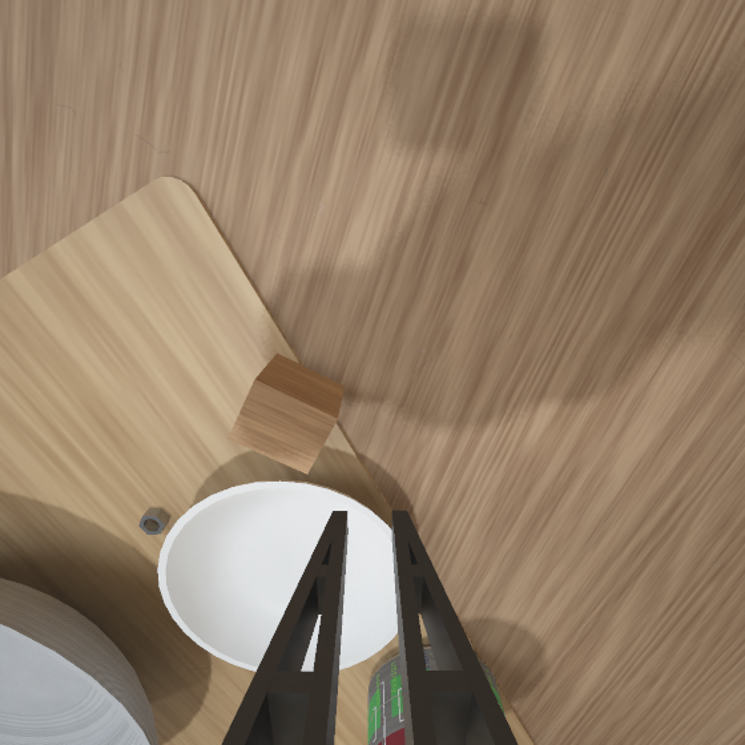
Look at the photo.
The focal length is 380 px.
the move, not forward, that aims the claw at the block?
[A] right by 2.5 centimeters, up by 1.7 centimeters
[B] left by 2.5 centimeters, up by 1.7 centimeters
B
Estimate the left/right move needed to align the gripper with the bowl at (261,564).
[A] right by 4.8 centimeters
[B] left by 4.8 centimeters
B
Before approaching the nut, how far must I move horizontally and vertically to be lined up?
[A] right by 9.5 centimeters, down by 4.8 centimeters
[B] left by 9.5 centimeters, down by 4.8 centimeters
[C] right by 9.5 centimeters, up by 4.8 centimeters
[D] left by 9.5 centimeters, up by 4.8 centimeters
B
